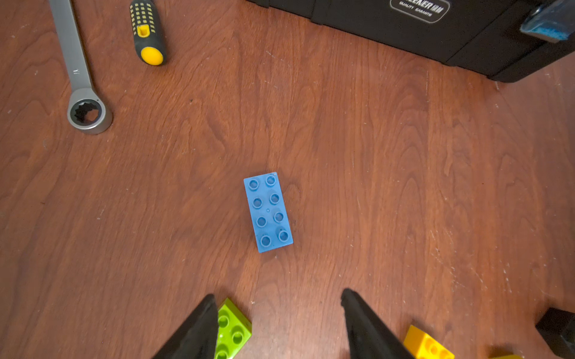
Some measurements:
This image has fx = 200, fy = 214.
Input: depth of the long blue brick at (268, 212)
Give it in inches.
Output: 7 inches.
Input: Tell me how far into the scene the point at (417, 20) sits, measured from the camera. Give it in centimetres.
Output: 22 centimetres.
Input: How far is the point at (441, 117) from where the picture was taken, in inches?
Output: 10 inches.
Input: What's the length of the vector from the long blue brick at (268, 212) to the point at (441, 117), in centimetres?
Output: 24 centimetres.
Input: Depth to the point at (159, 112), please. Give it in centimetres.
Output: 20 centimetres.
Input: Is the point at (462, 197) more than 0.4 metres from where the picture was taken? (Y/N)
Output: N.
